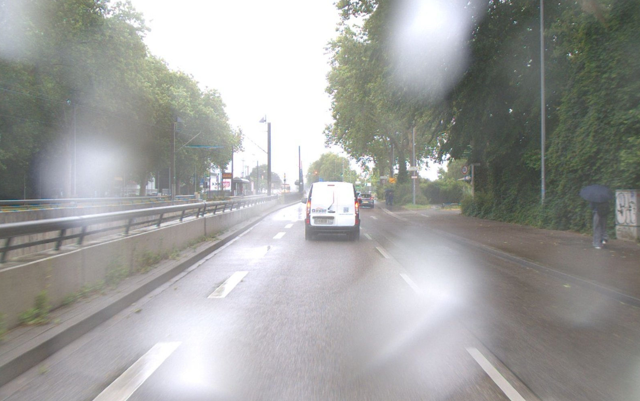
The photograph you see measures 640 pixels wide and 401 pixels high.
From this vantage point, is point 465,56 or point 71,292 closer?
point 71,292

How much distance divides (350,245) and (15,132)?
47343mm

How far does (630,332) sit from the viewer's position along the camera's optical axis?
24.0 ft

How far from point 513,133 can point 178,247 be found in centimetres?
1910

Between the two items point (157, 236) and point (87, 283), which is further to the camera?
point (157, 236)

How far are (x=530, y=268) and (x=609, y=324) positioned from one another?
5876 mm

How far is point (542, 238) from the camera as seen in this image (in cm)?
1948

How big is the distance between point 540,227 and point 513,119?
6.44 meters

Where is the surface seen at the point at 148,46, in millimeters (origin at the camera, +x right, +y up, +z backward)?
(-13982, 11989, -53589)

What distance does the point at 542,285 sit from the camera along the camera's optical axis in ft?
36.4

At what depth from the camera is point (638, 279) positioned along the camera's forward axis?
10846 millimetres

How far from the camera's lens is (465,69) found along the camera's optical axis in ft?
98.6

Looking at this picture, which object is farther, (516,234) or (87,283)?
(516,234)

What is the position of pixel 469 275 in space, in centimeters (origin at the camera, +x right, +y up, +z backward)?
(285, -136, -1234)

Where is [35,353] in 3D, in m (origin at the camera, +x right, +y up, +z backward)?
(-2.46, -1.26, -5.77)

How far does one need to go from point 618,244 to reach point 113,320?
13775mm

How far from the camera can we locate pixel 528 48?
33.6 m

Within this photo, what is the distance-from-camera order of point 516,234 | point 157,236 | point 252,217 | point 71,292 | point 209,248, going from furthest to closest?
point 252,217 > point 516,234 > point 209,248 > point 157,236 > point 71,292

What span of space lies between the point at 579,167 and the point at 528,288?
12881mm

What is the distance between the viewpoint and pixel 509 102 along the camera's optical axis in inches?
1161

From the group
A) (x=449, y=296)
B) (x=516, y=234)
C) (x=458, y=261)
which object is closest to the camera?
(x=449, y=296)

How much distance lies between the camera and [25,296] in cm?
677

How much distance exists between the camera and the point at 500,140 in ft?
95.0
